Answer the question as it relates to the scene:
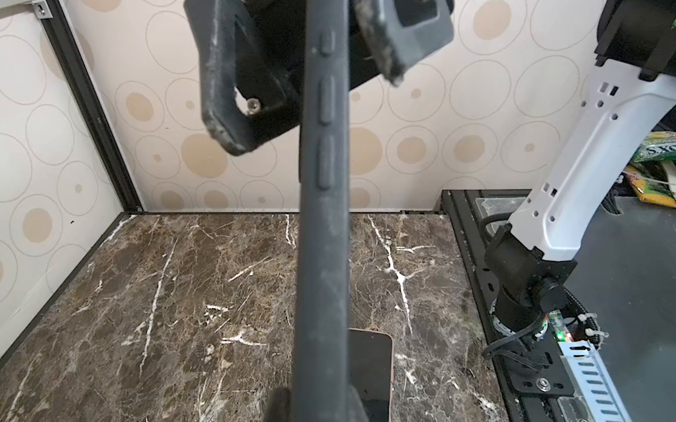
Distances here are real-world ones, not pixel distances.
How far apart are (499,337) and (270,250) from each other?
1.290 ft

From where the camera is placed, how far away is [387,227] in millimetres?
708

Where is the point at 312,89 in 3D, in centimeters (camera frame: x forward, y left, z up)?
(7.8, 0.6, 2.5)

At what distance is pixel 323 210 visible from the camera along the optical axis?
0.072 m

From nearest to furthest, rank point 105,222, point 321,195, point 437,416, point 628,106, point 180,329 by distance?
point 321,195
point 628,106
point 437,416
point 180,329
point 105,222

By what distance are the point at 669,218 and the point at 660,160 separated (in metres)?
0.159

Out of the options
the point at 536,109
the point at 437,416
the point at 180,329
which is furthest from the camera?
the point at 536,109

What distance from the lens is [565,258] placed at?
42.9 centimetres

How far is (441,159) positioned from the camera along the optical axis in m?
0.754

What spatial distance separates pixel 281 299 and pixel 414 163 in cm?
37.8

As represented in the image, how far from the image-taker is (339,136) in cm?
7.6

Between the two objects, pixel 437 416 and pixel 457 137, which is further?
pixel 457 137

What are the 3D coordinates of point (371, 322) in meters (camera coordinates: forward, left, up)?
(0.549, -0.048, -0.154)

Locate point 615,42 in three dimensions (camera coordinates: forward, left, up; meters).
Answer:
(0.343, -0.250, 0.143)

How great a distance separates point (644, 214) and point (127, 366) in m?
0.901

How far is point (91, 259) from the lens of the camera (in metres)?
0.673

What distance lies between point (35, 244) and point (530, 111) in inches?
36.47

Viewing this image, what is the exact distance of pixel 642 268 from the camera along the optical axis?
60.6cm

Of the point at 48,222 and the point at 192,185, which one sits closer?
the point at 48,222

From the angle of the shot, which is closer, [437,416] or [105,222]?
[437,416]

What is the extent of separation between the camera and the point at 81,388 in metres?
0.481

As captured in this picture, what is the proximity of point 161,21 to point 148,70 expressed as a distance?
0.320ft

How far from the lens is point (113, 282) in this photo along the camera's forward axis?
628 mm
